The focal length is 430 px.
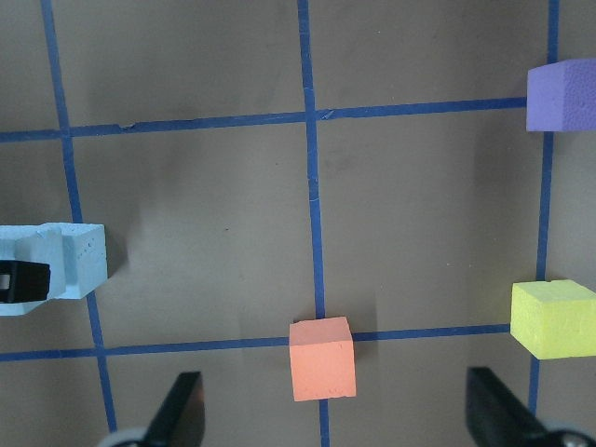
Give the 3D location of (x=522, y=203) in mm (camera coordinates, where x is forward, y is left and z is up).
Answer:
(443, -228, 21)

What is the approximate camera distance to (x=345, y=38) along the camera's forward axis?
0.41 meters

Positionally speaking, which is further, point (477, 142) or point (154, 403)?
point (154, 403)

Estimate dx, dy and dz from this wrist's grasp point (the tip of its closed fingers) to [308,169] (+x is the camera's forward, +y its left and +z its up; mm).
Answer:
(276, 3, 113)

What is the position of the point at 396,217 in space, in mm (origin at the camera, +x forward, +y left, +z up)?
(446, -99, 6)

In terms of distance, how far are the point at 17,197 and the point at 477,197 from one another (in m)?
0.47

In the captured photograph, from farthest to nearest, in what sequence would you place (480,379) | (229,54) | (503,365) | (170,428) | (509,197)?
(503,365) → (509,197) → (229,54) → (480,379) → (170,428)

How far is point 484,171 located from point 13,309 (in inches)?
17.10

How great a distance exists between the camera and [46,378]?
48.1 cm

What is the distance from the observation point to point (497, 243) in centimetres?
45.1

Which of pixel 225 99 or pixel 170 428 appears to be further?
pixel 225 99

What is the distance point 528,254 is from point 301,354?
10.18 inches

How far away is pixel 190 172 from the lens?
436 mm

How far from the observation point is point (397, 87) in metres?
0.42

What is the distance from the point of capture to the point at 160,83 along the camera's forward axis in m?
0.42

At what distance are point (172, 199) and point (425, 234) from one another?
10.31 inches

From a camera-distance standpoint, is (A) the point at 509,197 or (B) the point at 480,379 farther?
(A) the point at 509,197

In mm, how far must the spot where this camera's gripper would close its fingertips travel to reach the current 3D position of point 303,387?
276

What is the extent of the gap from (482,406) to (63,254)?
37.8 centimetres

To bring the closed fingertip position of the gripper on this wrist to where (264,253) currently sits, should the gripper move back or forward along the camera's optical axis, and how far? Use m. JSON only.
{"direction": "forward", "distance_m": 0.293}

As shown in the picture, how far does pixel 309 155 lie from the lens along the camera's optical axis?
0.43 metres

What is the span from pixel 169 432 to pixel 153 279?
369 mm

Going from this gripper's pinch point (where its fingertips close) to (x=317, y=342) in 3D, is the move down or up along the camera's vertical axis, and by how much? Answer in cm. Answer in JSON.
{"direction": "down", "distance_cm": 5.6}

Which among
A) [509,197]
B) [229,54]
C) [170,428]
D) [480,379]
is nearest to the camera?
[170,428]

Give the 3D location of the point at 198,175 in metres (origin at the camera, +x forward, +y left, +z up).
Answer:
(0.437, 0.102, 0.048)

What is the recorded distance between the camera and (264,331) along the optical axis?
470 millimetres

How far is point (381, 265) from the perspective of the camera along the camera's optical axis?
45.6cm
